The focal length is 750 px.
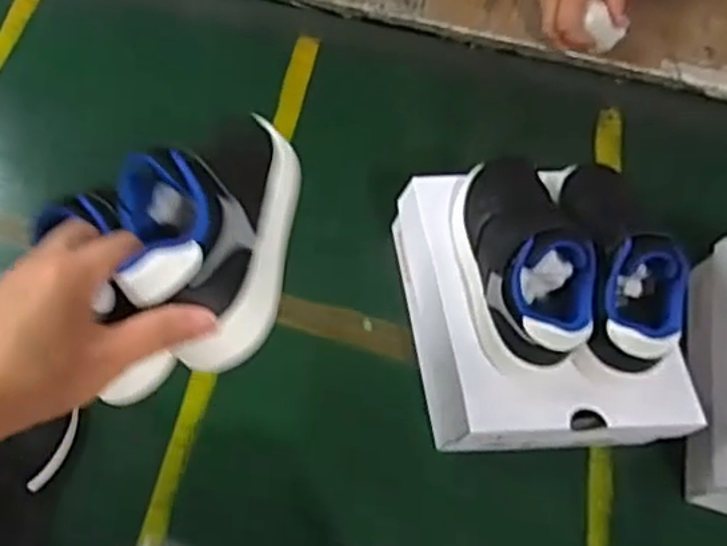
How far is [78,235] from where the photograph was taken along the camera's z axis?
0.39 m

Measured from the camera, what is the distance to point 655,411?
68.4 cm

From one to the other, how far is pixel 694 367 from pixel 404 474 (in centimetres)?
28.8

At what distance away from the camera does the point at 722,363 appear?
0.75 metres

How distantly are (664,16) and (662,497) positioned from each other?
530 mm

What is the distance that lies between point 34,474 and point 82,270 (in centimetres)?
34.4

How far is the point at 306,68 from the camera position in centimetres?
86.8

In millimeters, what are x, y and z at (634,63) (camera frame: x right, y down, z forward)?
(279, -234, 926)

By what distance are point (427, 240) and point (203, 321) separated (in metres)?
0.36

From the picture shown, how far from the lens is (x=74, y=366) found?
338mm

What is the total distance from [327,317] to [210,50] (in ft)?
1.44

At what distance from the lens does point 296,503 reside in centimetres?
66.8

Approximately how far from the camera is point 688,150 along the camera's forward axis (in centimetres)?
101.7

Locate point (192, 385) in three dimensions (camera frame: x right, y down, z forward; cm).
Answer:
(-16.2, 10.4, 68.8)

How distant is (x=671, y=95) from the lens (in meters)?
0.96

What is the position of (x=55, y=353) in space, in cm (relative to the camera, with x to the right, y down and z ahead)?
(-14.6, 3.9, 33.4)

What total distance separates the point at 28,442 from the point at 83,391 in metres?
0.32

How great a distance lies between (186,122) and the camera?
101.1 centimetres
